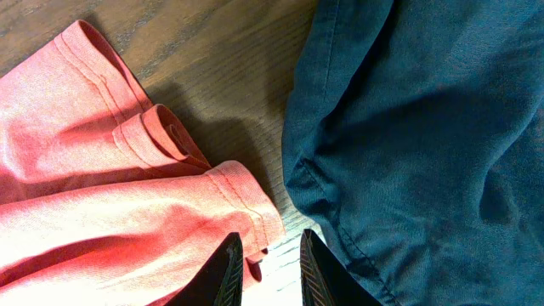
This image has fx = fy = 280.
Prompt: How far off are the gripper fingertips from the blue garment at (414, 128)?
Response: 8.3cm

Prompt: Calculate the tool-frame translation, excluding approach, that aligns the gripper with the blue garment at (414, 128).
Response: right: 6.4cm and up: 3.0cm

